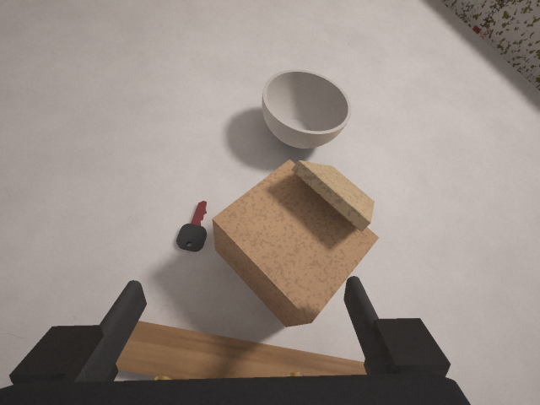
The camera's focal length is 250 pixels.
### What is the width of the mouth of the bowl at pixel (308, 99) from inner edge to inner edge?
around 7.6 cm

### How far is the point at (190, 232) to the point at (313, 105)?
around 18.0 cm

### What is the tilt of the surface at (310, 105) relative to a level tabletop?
around 52°

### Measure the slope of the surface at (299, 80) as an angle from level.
around 83°

